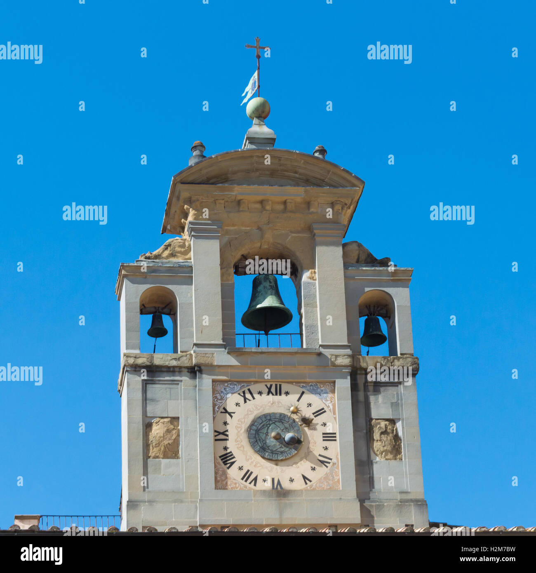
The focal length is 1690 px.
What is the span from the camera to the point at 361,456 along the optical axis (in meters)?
36.2

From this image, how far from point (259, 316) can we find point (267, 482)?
4618 mm

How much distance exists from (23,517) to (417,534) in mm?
7895

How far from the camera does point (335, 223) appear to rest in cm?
3831

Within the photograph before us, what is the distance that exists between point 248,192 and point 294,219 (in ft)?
4.05

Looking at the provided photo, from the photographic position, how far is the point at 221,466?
35562 millimetres

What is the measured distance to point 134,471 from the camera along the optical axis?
116 ft

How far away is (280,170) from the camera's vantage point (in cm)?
3859

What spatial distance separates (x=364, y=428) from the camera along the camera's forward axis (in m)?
36.5

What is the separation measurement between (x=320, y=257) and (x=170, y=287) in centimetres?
348

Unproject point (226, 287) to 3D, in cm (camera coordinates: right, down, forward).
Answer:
(-92, 1, 3756)

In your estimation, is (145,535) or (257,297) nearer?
(145,535)

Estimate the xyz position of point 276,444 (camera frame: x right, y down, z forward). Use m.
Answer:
(0.18, 3.37, 35.97)

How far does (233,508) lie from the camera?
115 feet

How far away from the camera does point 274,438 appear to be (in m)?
36.0

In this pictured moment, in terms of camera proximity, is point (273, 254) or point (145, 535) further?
point (273, 254)

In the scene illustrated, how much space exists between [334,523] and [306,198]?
7.69 meters

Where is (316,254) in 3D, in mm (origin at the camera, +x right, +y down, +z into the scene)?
(1092, -711, 37969)

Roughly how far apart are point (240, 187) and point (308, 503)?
24.4 feet

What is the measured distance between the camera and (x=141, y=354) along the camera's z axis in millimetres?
36344
